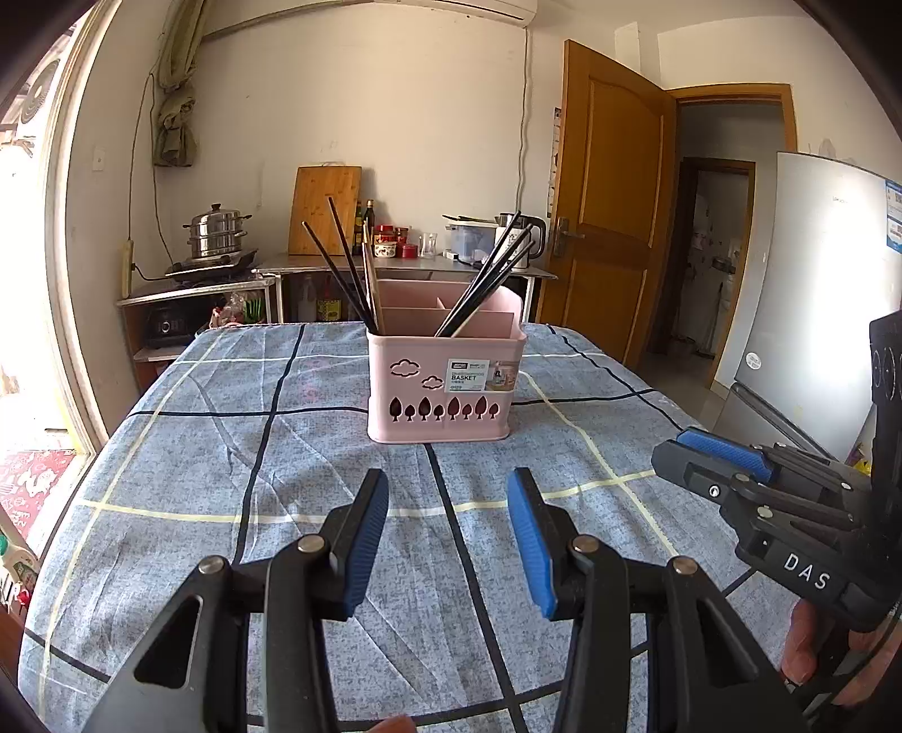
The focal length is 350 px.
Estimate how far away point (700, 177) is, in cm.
220.5
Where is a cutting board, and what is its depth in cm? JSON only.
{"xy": [317, 181], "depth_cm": 131.5}
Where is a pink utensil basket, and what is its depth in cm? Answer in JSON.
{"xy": [433, 390], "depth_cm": 32.2}
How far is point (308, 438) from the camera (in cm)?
32.1
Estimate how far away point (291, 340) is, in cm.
53.9
